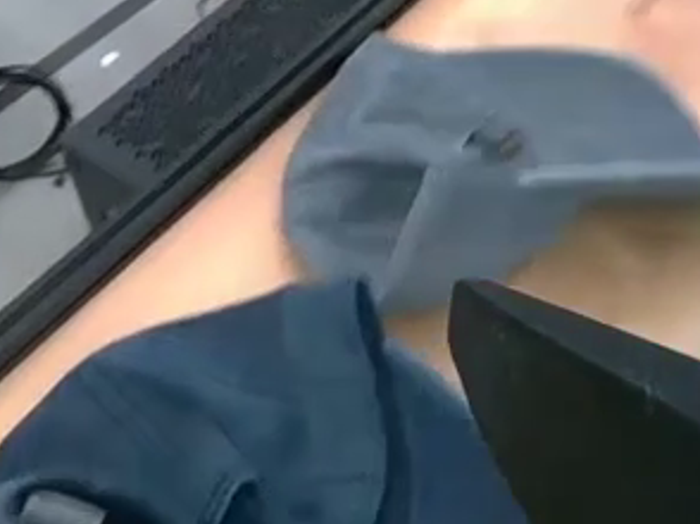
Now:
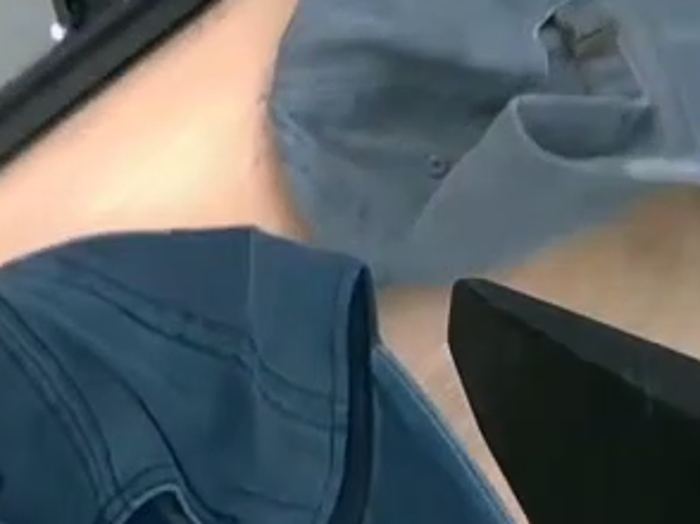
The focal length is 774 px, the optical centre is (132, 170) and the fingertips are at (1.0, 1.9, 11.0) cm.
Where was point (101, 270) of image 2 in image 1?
[175, 337]
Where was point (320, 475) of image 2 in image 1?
[368, 445]
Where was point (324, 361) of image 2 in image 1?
[349, 357]
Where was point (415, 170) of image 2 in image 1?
[396, 241]
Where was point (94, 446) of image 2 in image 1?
[187, 465]
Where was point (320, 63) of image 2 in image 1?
[310, 180]
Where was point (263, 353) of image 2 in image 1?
[303, 367]
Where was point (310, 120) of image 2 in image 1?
[312, 221]
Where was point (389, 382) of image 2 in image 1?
[407, 368]
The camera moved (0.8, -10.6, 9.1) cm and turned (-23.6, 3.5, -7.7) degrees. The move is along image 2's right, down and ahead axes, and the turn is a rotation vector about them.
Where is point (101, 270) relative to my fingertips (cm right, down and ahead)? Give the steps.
Match in image 1: (175, 337)
Lens distortion: small
Without the rotation = (175, 337) rotated by (23.6, -3.5, 7.7) degrees = (126, 15)
Shift in y = 15 - 270 = -255 px
Pixels from centre = 15 - 170 = -155 px
Depth = (focal length * move down - pixels from centre * move ahead) / shift = (774 * (-10.6) - (-155) * 9.1) / (-255) = (-8204.4 - (-1410.5)) / (-255) = -6793.9 / (-255) = 26.6 cm
Right of the camera = (x - centre x) * depth / focal length = (101 - 132) * 26.6 / 774 = -1.1 cm
Down from the camera = (y - centre y) * depth / focal length = (270 - 170) * 26.6 / 774 = 3.4 cm
From the fingertips = (right, down, depth) - fingertips = (-1.1, 3.4, 26.6) - (1.0, 1.9, 11.0) = (-2.1, 1.5, 15.6) cm
Is that point where the fingertips would close? no
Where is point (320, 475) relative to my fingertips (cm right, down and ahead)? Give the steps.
Match in image 1: (368, 445)
Lens distortion: small
Without the rotation = (368, 445) rotated by (23.6, -3.5, 7.7) degrees = (289, 138)
Shift in y = 138 - 475 = -337 px
Pixels from centre = 138 - 170 = -32 px
Depth = (focal length * move down - pixels from centre * move ahead) / shift = (774 * (-10.6) - (-32) * 9.1) / (-337) = (-8204.4 - (-291.2)) / (-337) = -7913.2 / (-337) = 23.5 cm
Right of the camera = (x - centre x) * depth / focal length = (320 - 132) * 23.5 / 774 = 5.7 cm
Down from the camera = (y - centre y) * depth / focal length = (475 - 170) * 23.5 / 774 = 9.3 cm
From the fingertips = (right, down, depth) - fingertips = (5.7, 9.3, 23.5) - (1.0, 1.9, 11.0) = (4.7, 7.4, 12.5) cm
Is that point where the fingertips would close? no
